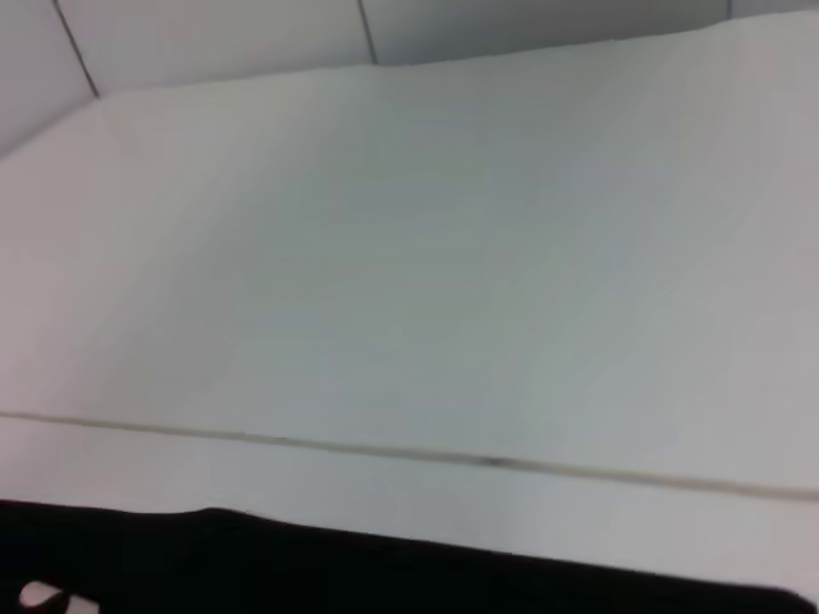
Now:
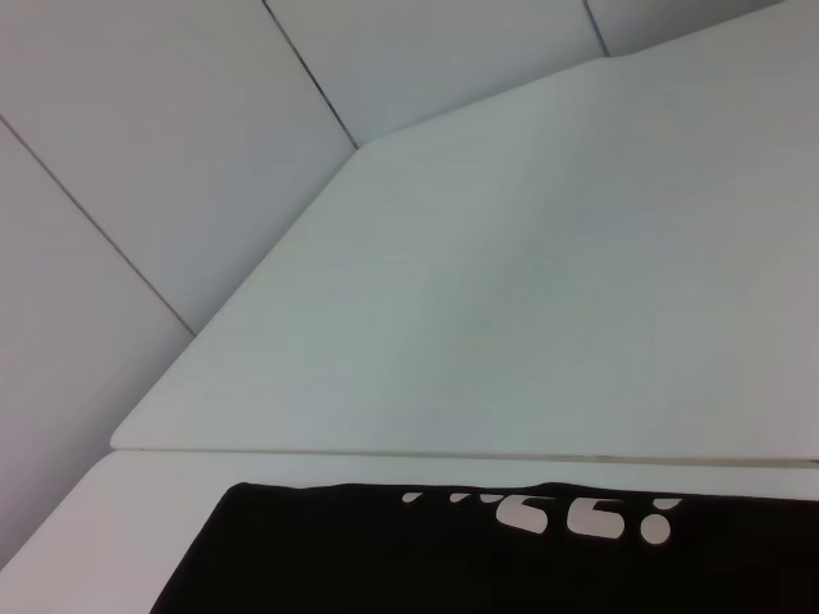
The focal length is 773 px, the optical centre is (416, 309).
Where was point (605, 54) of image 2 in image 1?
[373, 61]
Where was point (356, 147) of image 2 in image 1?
[95, 96]
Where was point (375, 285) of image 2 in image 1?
[76, 238]
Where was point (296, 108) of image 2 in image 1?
[29, 33]
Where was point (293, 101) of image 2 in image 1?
[27, 25]
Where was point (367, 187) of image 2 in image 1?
[97, 137]
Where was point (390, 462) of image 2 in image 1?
[37, 428]
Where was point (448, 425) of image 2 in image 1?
[118, 393]
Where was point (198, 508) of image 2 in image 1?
out of view
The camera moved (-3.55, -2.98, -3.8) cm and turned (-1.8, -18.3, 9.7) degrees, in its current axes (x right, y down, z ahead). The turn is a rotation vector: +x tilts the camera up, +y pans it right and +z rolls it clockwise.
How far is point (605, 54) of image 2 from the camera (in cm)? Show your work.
Match in image 1: (373, 61)
Lens distortion: small
Corrected for the turn = (373, 61) rotated by (1.8, 18.3, -9.7) degrees = (579, 17)
Parallax in y = 17 - 54 = -37 px
Pixels from centre = 17 - 309 = -292 px
Depth = (focal length * move down - pixels from centre * move ahead) / parallax = (773 * (-2.98) - (-292) * (-3.8)) / (-37) = (-2303.54 - 1109.6) / (-37) = -3413.14 / (-37) = 92.2 cm
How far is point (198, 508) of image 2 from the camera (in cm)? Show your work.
Match in image 1: out of view, so can't triangulate
Depth: about 64.1 cm
